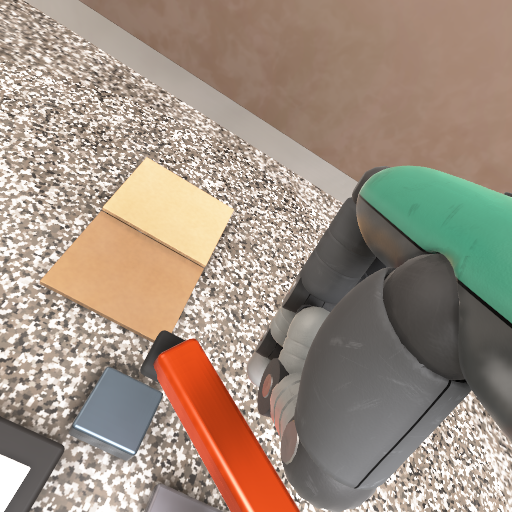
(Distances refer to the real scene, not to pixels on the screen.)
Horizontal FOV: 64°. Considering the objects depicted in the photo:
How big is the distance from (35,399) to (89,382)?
0.039 metres

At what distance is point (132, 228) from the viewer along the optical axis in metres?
0.418

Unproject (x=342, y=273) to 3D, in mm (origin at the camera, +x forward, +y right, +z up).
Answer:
(166, 35, -7)

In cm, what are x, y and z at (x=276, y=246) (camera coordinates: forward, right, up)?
(51.2, 2.6, 1.2)

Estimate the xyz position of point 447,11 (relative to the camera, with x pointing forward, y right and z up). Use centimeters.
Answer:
(52.8, 24.9, 31.8)

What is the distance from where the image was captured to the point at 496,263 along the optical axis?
0.080 meters

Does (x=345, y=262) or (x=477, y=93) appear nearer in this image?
(x=345, y=262)

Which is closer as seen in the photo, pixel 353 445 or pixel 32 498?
pixel 353 445

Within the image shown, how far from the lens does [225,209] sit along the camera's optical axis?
490mm

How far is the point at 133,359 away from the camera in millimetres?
350

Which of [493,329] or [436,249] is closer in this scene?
[493,329]

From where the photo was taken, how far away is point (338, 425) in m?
0.103

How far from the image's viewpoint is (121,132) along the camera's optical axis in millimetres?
497

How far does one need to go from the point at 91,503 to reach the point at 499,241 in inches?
12.25

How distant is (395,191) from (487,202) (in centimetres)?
3.3

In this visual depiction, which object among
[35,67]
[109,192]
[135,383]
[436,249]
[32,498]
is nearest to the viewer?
[436,249]

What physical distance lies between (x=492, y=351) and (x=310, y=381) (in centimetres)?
4.8

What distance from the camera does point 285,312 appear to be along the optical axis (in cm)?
18.6

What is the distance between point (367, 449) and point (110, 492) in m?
0.260

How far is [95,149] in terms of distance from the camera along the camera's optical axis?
0.462 metres

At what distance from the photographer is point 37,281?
349mm

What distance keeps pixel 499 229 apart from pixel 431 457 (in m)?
0.443

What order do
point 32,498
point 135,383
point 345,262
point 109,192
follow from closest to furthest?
point 345,262
point 32,498
point 135,383
point 109,192
